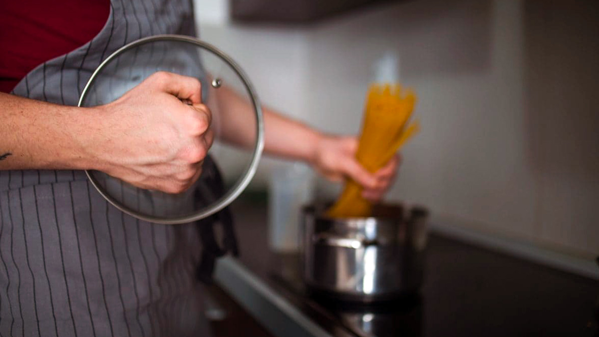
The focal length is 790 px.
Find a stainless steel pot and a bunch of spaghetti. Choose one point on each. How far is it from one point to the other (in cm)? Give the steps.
Stainless steel pot: at (364, 253), depth ≈ 109.3 cm
Bunch of spaghetti: at (377, 142), depth ≈ 116.0 cm
Offset across the image ≈ 15.8 cm
Depth offset = 116.0 - 109.3 = 6.7 cm
Straight-line distance = √(offset across the image² + depth offset²) = √(15.8² + 6.7²) = 17.2 cm
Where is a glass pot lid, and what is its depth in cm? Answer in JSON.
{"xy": [213, 96], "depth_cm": 95.7}
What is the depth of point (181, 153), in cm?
81.9
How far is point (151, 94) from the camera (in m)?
0.81
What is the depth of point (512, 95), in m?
1.41
